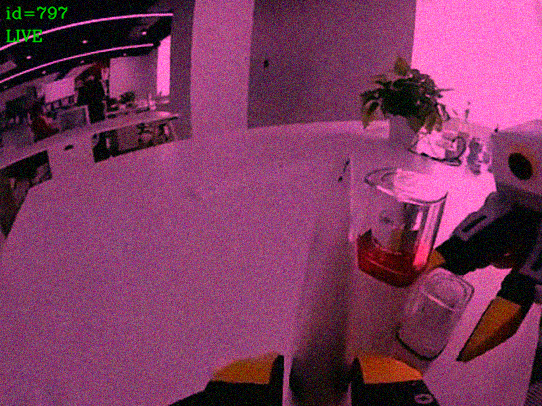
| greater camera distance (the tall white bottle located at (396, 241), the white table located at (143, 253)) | white table |
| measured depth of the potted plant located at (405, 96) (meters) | 0.927 |
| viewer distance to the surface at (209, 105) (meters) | 2.613 |
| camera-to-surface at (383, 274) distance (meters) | 0.121 |
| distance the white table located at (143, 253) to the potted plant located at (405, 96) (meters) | 1.028 |
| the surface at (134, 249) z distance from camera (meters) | 0.359 |
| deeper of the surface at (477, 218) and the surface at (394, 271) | surface at (477, 218) |
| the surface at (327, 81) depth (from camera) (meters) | 2.687 |
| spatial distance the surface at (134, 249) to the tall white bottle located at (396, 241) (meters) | 0.356 |
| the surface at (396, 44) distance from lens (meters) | 2.019 |
